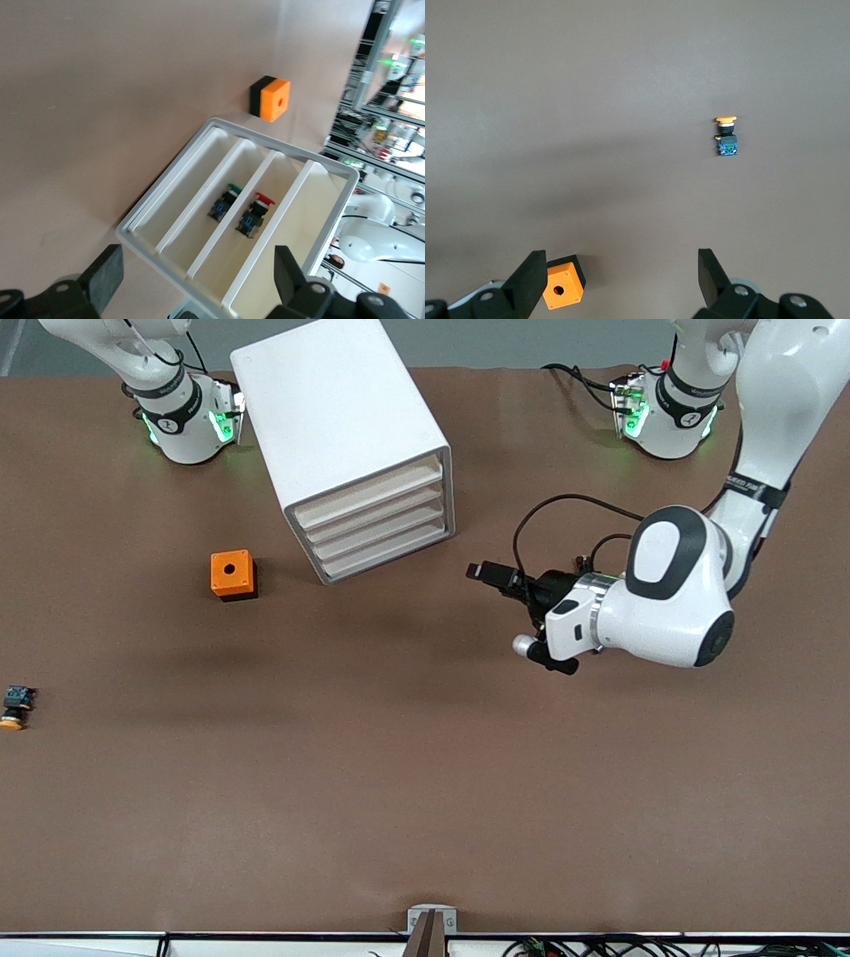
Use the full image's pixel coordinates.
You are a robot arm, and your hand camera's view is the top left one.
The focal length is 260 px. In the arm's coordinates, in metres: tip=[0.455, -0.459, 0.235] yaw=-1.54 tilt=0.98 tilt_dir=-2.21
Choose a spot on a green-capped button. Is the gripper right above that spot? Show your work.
Green-capped button: pixel (222, 200)
Where the gripper would land: (42, 137)
Error right in the image: about 0.217 m
Error up in the image: about -0.211 m
Image right, in the arm's axes = (cos(yaw), sin(yaw)) = (cos(-1.54), sin(-1.54)) = (0.031, -1.000)
Image up, in the arm's axes = (-sin(yaw), cos(yaw)) = (1.000, 0.031)
Move = error right * image right + error up * image up = 0.217 * (0.031, -1.000) + (-0.211) * (1.000, 0.031) = (-0.204, -0.224) m
New position = tip + move = (0.455, -0.459) + (-0.204, -0.224) = (0.251, -0.683) m
Length of the move = sqrt((-0.204)^2 + (-0.224)^2) = 0.303 m
Lined up (within 0.02 m)? 0.303 >= 0.02, so no
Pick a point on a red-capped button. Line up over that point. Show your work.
Red-capped button: pixel (256, 215)
Where the gripper would land: (42, 137)
Error right in the image: about 0.216 m
Error up in the image: about -0.197 m
Image right, in the arm's axes = (cos(yaw), sin(yaw)) = (cos(-1.54), sin(-1.54)) = (0.031, -1.000)
Image up, in the arm's axes = (-sin(yaw), cos(yaw)) = (1.000, 0.031)
Move = error right * image right + error up * image up = 0.216 * (0.031, -1.000) + (-0.197) * (1.000, 0.031) = (-0.190, -0.222) m
New position = tip + move = (0.455, -0.459) + (-0.190, -0.222) = (0.265, -0.681) m
Length of the move = sqrt((-0.190)^2 + (-0.222)^2) = 0.292 m
Lined up to begin with (within 0.02 m)? 0.292 >= 0.02, so no
